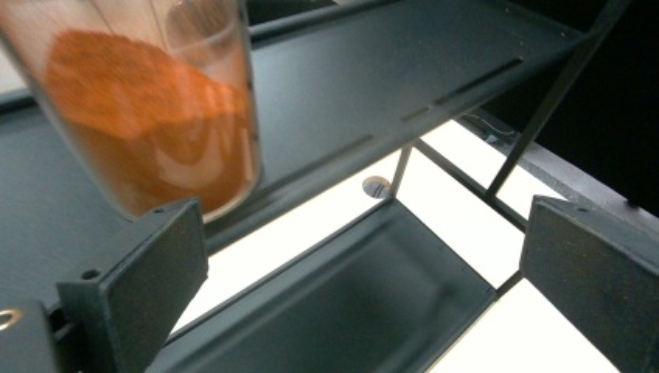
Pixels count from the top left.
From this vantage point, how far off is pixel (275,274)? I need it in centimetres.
around 41.7 centimetres
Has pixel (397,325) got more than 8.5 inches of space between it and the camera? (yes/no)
yes
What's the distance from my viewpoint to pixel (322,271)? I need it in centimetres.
around 42.5 centimetres
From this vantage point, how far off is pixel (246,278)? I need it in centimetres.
around 41.6 centimetres
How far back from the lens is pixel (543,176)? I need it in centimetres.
around 56.1 centimetres
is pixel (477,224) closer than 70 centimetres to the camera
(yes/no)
yes
